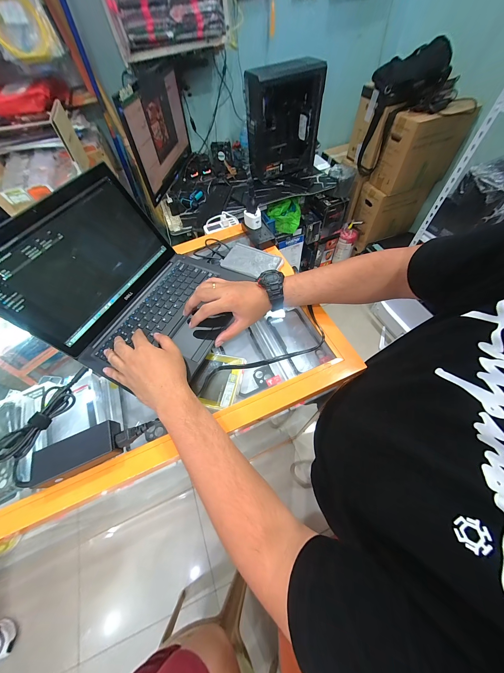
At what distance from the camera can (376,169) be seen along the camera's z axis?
1.374 meters

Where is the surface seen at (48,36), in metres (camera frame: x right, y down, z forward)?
(-0.728, -1.074, 0.809)

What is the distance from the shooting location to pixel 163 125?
3.338ft

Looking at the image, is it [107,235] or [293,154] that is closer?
[107,235]

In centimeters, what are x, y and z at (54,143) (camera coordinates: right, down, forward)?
(-83.8, -82.0, 96.1)

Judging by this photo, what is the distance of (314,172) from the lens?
1.458 meters

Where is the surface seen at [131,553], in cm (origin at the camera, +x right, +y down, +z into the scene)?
(-61.3, 110.4, 114.9)

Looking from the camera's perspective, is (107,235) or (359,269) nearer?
(359,269)

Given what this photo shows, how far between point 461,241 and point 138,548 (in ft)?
5.643

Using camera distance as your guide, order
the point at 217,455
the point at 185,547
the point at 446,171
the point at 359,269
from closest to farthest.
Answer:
the point at 217,455
the point at 359,269
the point at 185,547
the point at 446,171

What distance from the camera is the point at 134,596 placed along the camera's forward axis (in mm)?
1076

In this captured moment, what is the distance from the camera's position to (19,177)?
90.2 cm

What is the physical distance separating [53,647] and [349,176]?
9.280ft

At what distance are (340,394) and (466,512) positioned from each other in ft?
0.800

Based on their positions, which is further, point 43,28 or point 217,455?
point 43,28

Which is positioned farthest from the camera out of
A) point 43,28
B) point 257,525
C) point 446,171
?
point 446,171

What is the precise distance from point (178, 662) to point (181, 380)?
52.3 cm

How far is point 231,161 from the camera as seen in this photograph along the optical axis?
149.2cm

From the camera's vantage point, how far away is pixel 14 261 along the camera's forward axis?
337mm

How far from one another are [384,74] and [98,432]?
189.2 centimetres

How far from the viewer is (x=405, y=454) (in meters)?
0.221

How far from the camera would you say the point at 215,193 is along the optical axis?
4.271ft

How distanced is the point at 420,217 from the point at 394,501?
1995 millimetres
